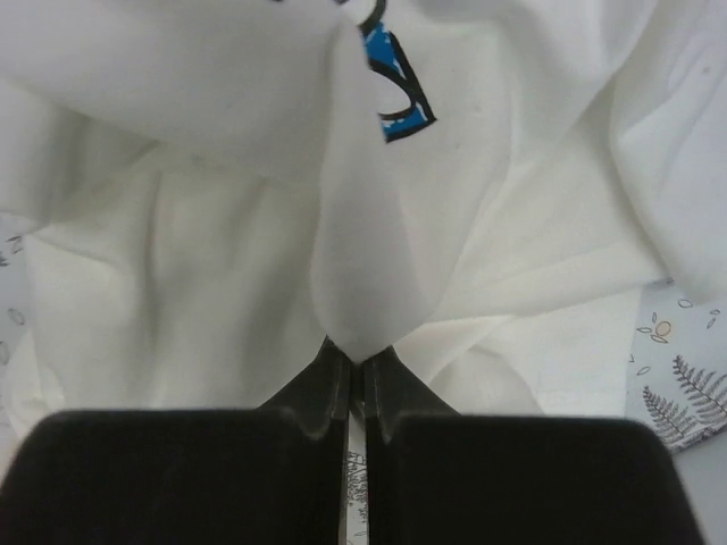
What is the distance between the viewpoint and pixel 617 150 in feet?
0.490

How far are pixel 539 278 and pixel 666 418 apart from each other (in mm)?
118

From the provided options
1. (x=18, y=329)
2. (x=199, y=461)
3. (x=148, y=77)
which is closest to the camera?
(x=199, y=461)

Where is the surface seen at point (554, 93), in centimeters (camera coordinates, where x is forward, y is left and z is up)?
(13.5, -5.8, 5.6)

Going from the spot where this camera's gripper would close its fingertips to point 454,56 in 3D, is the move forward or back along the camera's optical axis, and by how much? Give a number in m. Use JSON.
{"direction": "back", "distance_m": 0.021}

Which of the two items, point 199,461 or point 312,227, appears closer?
point 199,461

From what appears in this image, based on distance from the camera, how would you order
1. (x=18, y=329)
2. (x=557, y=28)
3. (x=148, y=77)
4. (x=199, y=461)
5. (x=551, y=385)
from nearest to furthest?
(x=199, y=461) → (x=148, y=77) → (x=557, y=28) → (x=18, y=329) → (x=551, y=385)

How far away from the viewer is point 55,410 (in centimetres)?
15.1

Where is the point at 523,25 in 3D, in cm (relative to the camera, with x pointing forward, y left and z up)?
(12.5, -4.5, 7.1)

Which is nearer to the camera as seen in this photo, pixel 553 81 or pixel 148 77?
pixel 148 77

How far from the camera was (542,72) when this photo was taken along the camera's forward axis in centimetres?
13.2

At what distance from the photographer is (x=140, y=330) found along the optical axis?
145 mm

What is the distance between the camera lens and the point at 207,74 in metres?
0.105

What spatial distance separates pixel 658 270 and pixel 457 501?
18.4cm

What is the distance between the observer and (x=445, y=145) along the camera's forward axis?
13.5 centimetres

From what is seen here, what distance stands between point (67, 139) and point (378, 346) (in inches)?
3.87

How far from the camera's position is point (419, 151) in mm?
135

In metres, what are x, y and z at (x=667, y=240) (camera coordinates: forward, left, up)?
(0.164, -0.113, 0.014)

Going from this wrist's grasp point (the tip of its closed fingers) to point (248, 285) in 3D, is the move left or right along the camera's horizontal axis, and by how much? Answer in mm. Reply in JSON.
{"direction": "left", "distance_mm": 38}

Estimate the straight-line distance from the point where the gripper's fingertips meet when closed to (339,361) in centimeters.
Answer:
4.2

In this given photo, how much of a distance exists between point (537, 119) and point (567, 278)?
0.063m

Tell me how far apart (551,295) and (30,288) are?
0.185 m

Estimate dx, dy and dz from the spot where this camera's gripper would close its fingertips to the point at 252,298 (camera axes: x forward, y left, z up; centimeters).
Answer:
(0.4, 3.7, 1.2)

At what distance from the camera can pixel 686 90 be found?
145 mm

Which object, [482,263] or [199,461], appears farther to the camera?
[482,263]

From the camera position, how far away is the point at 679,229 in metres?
0.162

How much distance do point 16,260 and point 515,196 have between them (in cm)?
16.8
